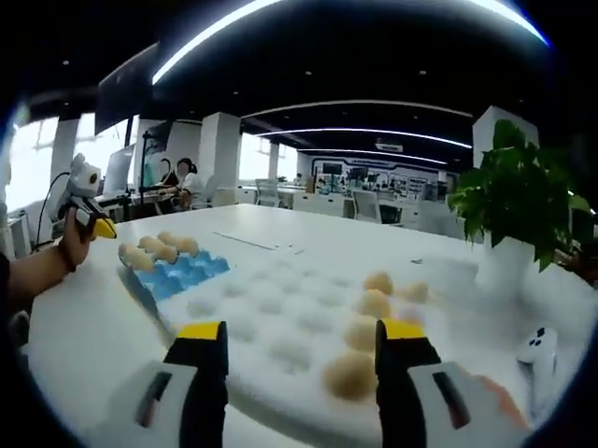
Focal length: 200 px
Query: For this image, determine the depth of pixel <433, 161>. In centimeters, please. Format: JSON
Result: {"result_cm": 454}
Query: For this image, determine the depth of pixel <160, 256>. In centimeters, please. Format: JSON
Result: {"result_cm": 25}
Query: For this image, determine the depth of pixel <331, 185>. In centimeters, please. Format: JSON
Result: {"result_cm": 554}
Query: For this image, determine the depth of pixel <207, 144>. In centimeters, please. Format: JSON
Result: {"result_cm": 388}
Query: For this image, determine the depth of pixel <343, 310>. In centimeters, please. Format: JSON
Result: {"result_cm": 20}
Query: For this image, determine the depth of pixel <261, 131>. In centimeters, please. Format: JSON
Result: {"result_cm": 507}
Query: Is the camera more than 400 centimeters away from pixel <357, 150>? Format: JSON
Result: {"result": true}
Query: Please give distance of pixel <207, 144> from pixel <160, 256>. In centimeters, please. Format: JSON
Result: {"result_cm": 461}
